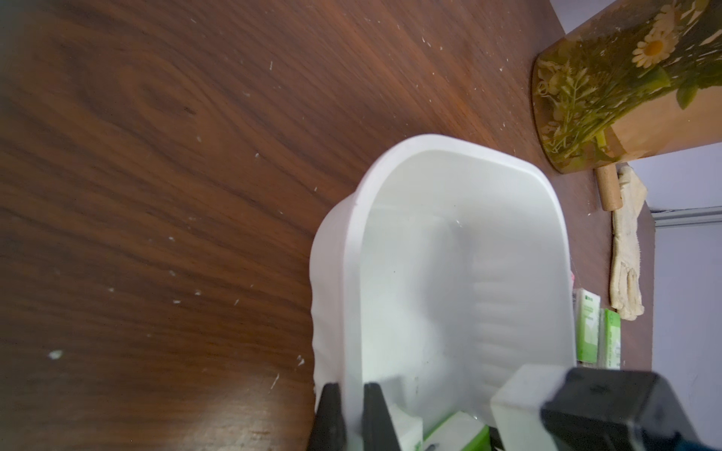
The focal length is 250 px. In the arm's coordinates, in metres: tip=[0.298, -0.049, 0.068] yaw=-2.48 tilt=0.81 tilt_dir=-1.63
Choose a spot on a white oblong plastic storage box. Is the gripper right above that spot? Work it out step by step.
White oblong plastic storage box: pixel (449, 144)
Spot straight below the gripper: (309, 355)
Offset right in the picture ≈ 0.038 m
Offset up in the picture ≈ 0.095 m
Picture right, in the arm's axes = (cos(yaw), sin(yaw)) = (cos(-2.48), sin(-2.48)) = (-0.789, -0.614)
Picture up, in the arm's axes = (-sin(yaw), cos(yaw)) = (0.614, -0.789)
Move = offset right × picture right + offset up × picture up = 0.038 × (-0.789, -0.614) + 0.095 × (0.614, -0.789) = (0.028, -0.098) m
Goal = tip + move = (0.298, -0.049) + (0.028, -0.098) = (0.326, -0.147) m
Length of the move = √(0.028² + (-0.098)²) = 0.102 m
Lined up (within 0.02 m)? 0.102 ≥ 0.02, so no
